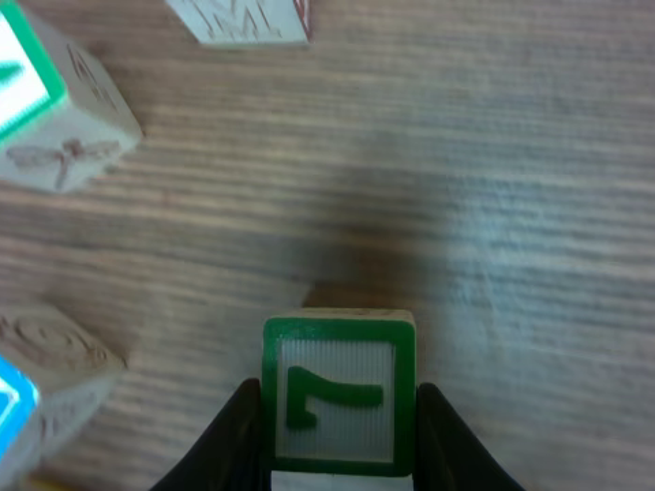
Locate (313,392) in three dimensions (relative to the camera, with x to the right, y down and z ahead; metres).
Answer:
(-0.002, 0.026, 0.079)

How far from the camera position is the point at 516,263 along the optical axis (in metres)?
0.110

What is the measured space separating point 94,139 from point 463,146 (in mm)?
94

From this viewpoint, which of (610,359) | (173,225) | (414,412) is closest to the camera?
(414,412)

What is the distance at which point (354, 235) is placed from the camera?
0.383ft

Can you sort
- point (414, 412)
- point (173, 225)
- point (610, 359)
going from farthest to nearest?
point (173, 225) → point (610, 359) → point (414, 412)

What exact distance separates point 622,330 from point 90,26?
16.9cm

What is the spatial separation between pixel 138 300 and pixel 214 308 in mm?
22

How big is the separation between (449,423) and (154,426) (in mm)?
84

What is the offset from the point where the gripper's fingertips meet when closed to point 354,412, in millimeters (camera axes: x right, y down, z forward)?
(-1, -5, -17)

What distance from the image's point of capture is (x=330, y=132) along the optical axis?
120 millimetres

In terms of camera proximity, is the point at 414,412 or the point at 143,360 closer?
the point at 414,412

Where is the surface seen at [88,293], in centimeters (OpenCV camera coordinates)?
(-6.6, 1.3, 12.7)

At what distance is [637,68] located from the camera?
0.356ft

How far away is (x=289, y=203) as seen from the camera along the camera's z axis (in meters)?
0.120

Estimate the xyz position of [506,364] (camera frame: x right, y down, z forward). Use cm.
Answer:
(4.5, 3.0, 10.8)

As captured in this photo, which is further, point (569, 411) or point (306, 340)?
point (569, 411)

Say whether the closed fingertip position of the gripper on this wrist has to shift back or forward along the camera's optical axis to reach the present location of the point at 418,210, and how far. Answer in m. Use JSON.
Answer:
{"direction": "forward", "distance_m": 0.020}

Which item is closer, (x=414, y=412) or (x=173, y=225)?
(x=414, y=412)

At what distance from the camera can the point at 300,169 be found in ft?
0.395

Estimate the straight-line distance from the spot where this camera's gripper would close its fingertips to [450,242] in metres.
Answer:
0.047

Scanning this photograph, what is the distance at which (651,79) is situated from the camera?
0.108 metres

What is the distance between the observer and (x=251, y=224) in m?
0.121

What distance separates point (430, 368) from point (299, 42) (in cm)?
9.5

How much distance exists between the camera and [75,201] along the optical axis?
13.0cm

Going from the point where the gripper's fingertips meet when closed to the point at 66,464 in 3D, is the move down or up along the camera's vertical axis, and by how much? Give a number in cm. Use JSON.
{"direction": "down", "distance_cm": 2.5}

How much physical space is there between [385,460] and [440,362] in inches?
1.56
